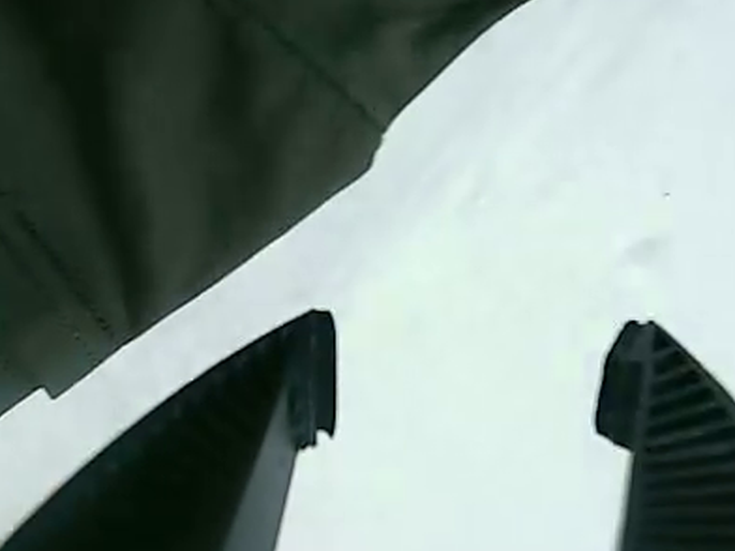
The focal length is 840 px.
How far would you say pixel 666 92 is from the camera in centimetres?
23.0

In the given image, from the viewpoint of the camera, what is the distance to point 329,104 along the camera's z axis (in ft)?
0.65

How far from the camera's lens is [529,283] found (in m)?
0.24

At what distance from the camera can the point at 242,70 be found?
0.629ft

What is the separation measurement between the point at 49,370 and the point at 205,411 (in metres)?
0.10

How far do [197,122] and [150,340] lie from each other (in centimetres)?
5.4

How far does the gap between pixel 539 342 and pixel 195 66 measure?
0.407 feet

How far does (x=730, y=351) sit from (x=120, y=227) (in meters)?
0.19

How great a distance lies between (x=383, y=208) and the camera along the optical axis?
0.22m

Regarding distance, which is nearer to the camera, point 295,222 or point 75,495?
point 75,495

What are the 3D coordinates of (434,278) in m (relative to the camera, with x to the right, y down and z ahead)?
(0.018, 0.001, 0.227)

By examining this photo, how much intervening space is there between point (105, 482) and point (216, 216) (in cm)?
11.2

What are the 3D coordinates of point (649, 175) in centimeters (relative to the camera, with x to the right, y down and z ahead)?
(8.0, -2.9, 23.8)

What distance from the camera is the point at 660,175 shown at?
0.24 metres

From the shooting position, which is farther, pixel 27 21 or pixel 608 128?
pixel 608 128

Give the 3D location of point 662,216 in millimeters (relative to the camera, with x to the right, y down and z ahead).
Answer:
(86, -17, 244)

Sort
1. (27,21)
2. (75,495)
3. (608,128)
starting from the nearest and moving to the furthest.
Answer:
(75,495)
(27,21)
(608,128)

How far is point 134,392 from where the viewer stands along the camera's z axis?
21.1 centimetres

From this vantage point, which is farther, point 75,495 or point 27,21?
point 27,21

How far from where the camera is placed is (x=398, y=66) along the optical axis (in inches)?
8.02

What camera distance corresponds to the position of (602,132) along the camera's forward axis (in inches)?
9.00

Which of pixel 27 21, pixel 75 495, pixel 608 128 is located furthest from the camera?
pixel 608 128

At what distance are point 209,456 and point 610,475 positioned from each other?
19.7cm
